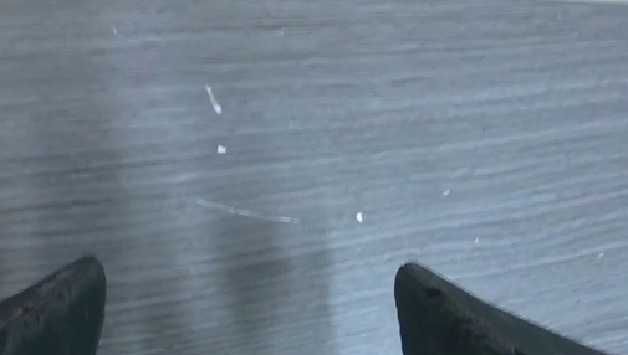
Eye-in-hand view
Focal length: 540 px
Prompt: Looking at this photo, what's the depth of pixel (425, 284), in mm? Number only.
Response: 129

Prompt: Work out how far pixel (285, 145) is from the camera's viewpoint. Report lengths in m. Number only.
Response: 0.19

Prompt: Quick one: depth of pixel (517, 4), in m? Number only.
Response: 0.23

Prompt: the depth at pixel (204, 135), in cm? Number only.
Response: 18

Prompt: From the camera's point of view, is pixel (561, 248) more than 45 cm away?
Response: no

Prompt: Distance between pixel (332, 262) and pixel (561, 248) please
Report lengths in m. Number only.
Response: 0.10

